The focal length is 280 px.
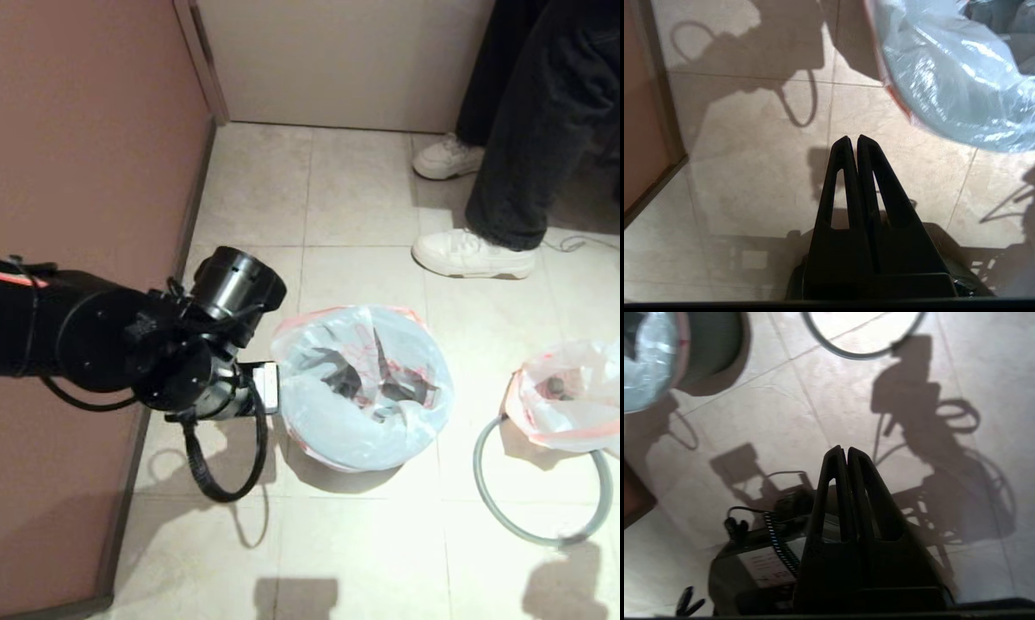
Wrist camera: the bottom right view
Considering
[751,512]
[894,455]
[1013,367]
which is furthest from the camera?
[751,512]

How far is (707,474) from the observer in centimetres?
78.4

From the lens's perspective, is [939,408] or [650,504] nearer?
[939,408]

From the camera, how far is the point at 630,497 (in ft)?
2.63

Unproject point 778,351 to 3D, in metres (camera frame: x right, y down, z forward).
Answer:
(-0.112, -0.252, 0.599)

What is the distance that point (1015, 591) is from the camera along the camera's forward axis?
2.398ft

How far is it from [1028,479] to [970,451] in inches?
5.66

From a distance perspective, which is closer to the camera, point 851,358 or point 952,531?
point 851,358

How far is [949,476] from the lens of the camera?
2.106 ft

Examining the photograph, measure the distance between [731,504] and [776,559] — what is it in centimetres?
35.8

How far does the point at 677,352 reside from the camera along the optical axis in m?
0.38

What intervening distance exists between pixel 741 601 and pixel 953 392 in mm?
631

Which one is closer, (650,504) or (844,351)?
(844,351)

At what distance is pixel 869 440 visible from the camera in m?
0.64

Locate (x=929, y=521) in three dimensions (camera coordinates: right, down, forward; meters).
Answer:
(0.253, 0.141, 0.701)

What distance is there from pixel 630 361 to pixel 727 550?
0.37m

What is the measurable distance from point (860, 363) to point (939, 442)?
0.800ft

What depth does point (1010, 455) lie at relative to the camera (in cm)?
59.6

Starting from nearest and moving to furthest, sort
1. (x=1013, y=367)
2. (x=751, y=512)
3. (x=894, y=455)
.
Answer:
(x=1013, y=367)
(x=894, y=455)
(x=751, y=512)

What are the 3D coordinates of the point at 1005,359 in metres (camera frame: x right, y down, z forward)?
(0.335, -0.204, 0.526)

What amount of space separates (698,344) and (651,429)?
39.4 centimetres

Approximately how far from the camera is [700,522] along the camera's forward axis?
2.853ft

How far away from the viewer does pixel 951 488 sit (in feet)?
2.14
